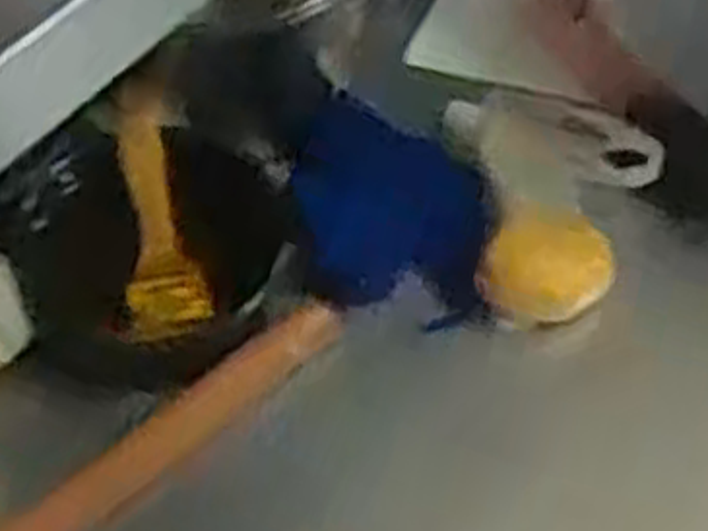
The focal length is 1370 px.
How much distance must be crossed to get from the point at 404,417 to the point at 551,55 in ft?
0.993

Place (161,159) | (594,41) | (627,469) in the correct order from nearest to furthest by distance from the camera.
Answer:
(161,159) < (594,41) < (627,469)

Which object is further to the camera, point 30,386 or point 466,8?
point 466,8

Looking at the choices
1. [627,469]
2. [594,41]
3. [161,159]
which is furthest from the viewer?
[627,469]

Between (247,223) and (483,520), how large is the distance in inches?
15.04

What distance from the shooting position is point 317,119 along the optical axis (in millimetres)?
793

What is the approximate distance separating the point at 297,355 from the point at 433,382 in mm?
264

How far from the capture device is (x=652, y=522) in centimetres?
98.8

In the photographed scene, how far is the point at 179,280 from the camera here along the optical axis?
0.719m

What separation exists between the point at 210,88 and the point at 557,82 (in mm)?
206

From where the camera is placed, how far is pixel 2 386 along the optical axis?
2.366 feet

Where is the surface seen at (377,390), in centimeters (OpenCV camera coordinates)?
(1.7, 8.9, 98.0)

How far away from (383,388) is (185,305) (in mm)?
288

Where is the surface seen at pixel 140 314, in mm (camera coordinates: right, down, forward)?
(-110, 26, 718)

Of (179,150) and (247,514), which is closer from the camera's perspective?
(179,150)

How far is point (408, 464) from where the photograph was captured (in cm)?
100.3

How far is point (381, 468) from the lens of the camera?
1.006 m

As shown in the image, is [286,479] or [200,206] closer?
[200,206]

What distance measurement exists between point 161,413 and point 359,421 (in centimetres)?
30.1

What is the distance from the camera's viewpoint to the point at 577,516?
992mm

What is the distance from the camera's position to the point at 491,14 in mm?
834

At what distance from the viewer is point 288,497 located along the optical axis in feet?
3.326

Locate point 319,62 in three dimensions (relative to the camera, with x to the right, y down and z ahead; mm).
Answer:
(-20, -119, 803)
